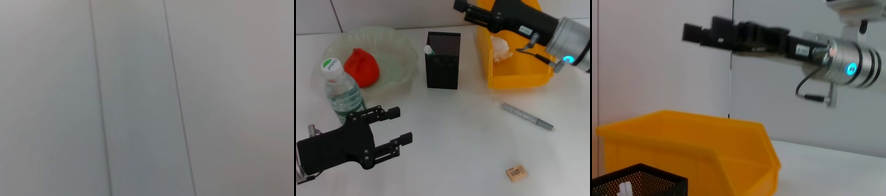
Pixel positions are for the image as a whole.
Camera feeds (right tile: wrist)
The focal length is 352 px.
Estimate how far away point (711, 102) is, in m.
0.84
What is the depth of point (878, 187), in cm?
61.6
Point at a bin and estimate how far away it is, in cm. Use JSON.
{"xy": [691, 154], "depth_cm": 42.2}
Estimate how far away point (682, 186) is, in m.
0.34
